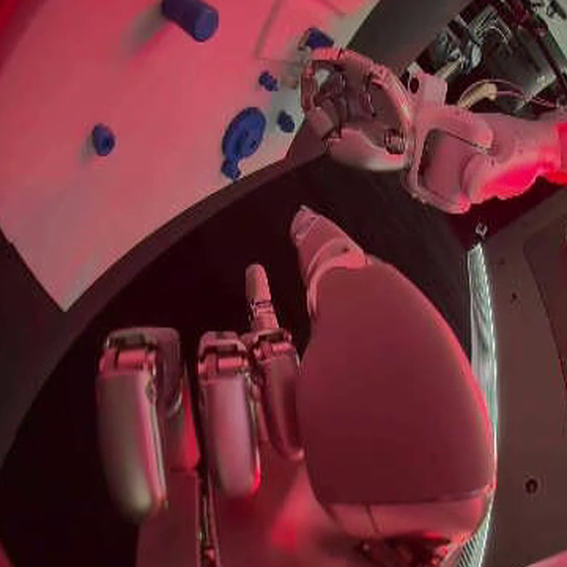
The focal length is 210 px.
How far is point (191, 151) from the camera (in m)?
0.17
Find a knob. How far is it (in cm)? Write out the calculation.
Location: (243, 137)
Opposite edges: (224, 175), (257, 109)
Span in pixels = sqrt((257 - 224)^2 + (175 - 109)^2) = 74 px
Actual span: about 7.9 cm
Distance = focal length * actual span / span in pixels = 210 * 7.9 / 74 = 22.4 cm
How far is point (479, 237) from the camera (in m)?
2.06
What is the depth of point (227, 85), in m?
0.14
